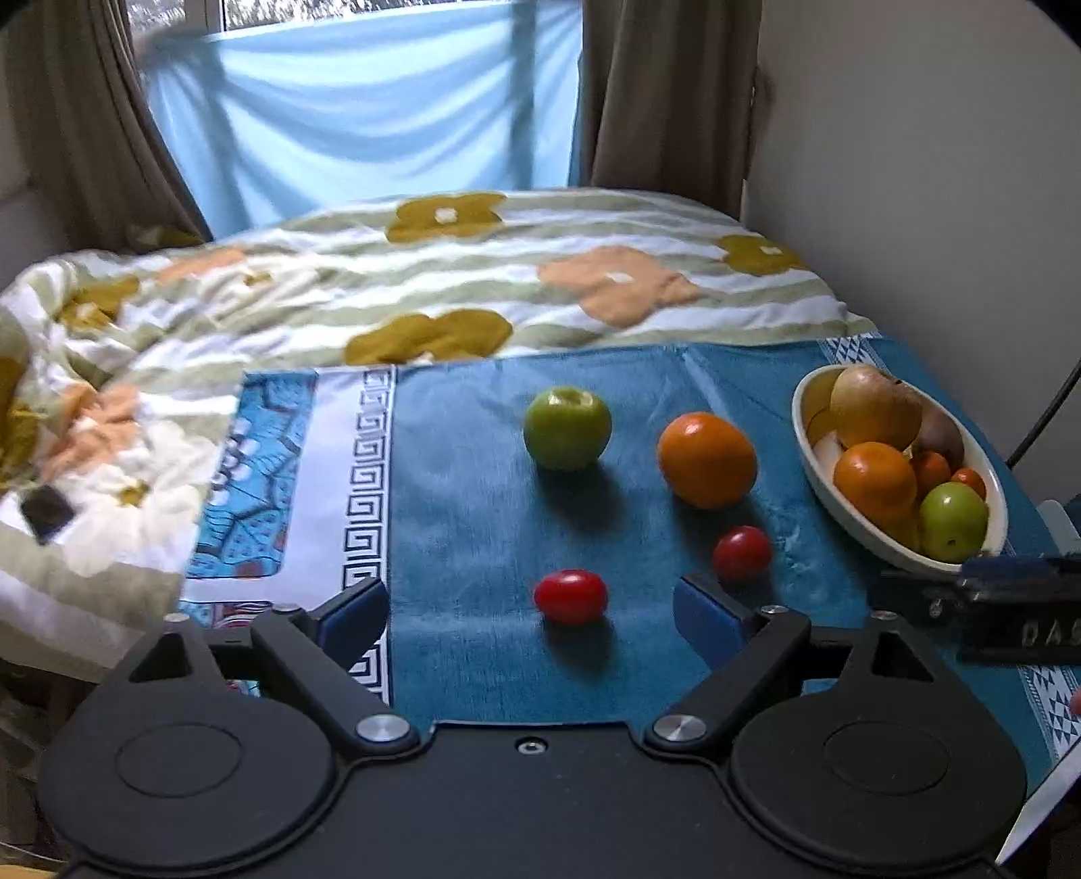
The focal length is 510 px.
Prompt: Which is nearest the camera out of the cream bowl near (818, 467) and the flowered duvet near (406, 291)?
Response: The cream bowl is closer.

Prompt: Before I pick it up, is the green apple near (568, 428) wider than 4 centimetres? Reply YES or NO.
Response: YES

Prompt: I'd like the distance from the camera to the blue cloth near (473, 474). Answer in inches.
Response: 12.2 inches, roughly.

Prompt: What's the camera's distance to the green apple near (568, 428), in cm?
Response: It's 28.3 centimetres away.

